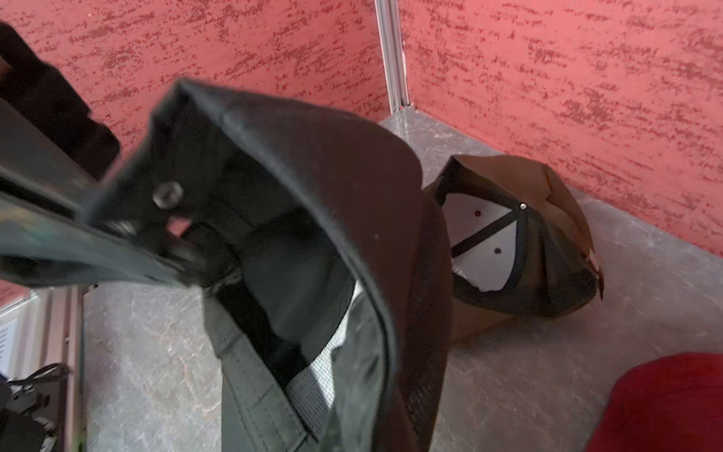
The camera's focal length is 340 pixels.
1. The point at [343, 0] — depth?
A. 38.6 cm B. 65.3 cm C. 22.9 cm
B
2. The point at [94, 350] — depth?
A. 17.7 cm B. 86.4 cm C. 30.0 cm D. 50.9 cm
D
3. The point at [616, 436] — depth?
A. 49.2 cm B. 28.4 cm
B
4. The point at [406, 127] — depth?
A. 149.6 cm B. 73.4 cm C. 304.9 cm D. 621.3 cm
B
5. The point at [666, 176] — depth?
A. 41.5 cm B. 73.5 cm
A
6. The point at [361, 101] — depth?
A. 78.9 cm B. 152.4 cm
A
